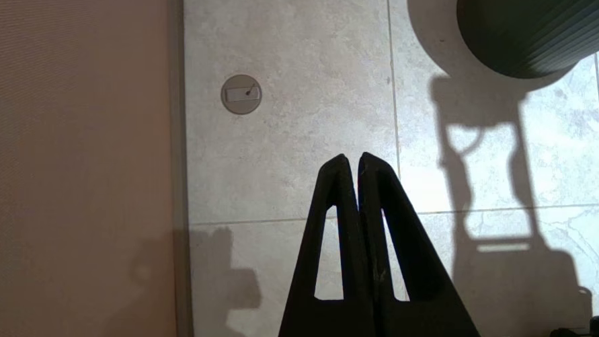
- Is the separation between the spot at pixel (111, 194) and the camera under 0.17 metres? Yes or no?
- no
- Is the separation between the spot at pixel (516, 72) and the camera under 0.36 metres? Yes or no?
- no
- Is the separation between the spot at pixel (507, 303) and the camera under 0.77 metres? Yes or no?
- yes
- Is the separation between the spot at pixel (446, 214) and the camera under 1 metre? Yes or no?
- yes
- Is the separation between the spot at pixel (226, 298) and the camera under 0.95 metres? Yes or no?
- yes
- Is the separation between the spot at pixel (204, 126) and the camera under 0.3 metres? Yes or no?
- no
